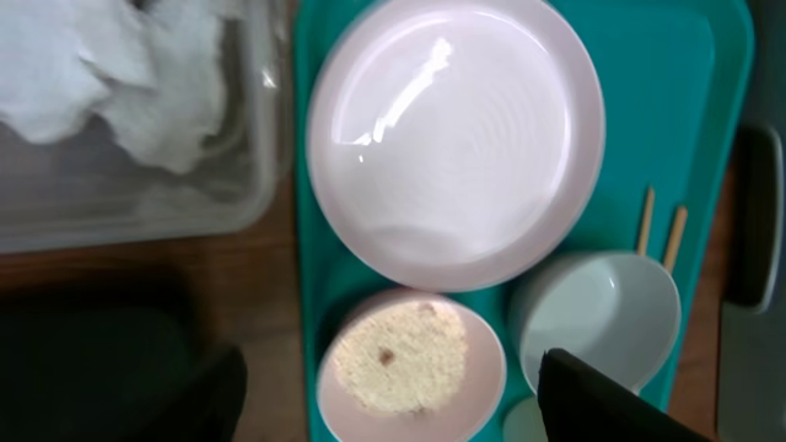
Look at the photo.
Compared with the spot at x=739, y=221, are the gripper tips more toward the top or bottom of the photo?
Bottom

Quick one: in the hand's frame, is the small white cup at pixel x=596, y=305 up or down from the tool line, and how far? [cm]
Down by 13 cm

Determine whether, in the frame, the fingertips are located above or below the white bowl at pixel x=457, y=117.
Below

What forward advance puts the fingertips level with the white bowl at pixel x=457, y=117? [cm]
Roughly 19 cm

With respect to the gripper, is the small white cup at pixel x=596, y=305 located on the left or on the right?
Right

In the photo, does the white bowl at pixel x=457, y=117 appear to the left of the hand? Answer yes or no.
No

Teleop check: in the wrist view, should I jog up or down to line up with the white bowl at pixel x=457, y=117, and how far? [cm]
Up by 2 cm

